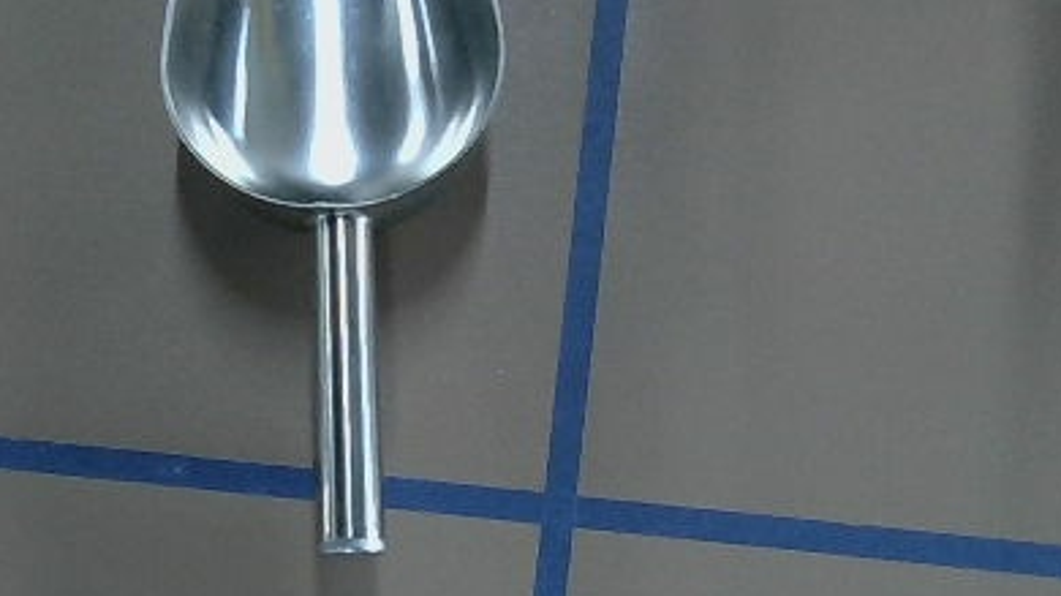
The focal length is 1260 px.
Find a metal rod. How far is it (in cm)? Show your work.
Location: (346, 428)
Endpoints: (350, 213), (350, 553)
Apparent size = 553 - 213 = 340 px
Real size: about 9.5 cm
Depth = focal length * real size / apparent size = 1260 * 9.5 / 340 = 35.2 cm
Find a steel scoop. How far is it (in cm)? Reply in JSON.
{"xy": [335, 20], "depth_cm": 37.5}
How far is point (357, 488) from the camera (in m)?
0.335
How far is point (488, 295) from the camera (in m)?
0.391
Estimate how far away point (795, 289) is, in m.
0.389
